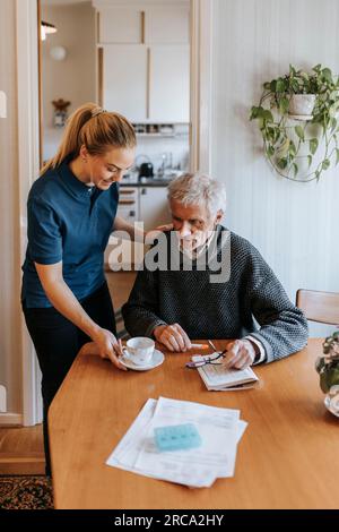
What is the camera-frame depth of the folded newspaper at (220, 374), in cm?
148.1
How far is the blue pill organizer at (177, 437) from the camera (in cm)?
115.8
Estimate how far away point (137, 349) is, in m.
1.557
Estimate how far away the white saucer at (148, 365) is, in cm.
156.7
